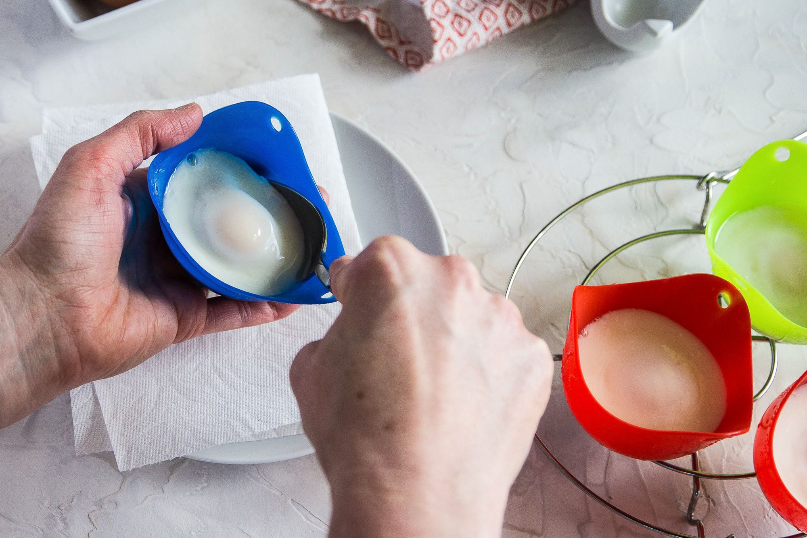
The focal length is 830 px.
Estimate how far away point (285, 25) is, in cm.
49.8
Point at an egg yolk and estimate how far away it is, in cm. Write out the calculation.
Pixel: (239, 226)
Edge pixels: (205, 197), (279, 259)
Apparent size = √((279 - 205)² + (259 - 197)²) = 97 px
Real size ≈ 4.3 cm
Depth = focal length · real size / apparent size = 830 · 4.3 / 97 = 36.8 cm
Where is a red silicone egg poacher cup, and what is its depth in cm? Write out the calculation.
Pixel: (695, 319)
Edge pixels: (581, 424), (744, 300)
Apparent size = √((744 - 581)² + (424 - 300)²) = 205 px
Real size ≈ 8.9 cm
Depth = focal length · real size / apparent size = 830 · 8.9 / 205 = 36.0 cm
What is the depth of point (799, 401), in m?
0.358
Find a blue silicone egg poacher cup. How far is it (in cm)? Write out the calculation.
Pixel: (279, 170)
Edge pixels: (208, 113), (327, 301)
Apparent size = √((327 - 208)² + (301 - 113)²) = 222 px
Real size ≈ 10.0 cm
Depth = focal length · real size / apparent size = 830 · 10.0 / 222 = 37.4 cm
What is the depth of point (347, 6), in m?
0.496
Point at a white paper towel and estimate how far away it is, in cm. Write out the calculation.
Pixel: (214, 362)
Edge pixels: (176, 455), (253, 84)
Apparent size = √((253 - 176)² + (455 - 84)²) = 379 px
Real size ≈ 17.9 cm
Depth = focal length · real size / apparent size = 830 · 17.9 / 379 = 39.2 cm
